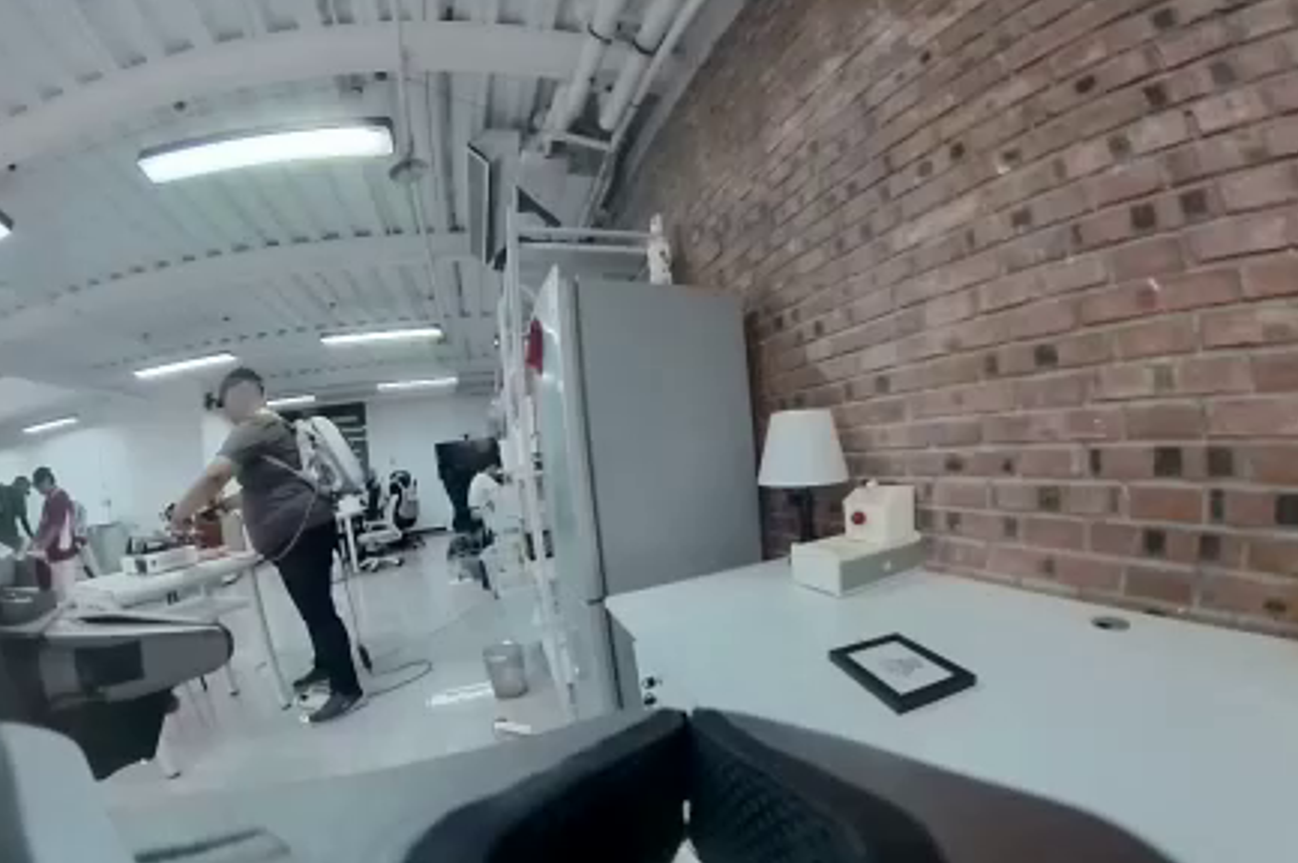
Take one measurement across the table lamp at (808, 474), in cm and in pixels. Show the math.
Real size ~ 19.6 cm
Endpoints: (759, 474), (846, 474)
Size in the image = 846 - 759 = 87 px
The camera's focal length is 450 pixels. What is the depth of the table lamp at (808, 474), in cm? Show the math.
Distance = focal length * real size / size in the image = 450 * 19.6 / 87 = 101.4 cm
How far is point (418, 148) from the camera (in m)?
1.859
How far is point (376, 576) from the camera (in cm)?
435.4
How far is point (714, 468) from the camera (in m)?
1.242
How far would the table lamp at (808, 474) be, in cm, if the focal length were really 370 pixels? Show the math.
Distance = focal length * real size / size in the image = 370 * 19.6 / 87 = 83.4 cm
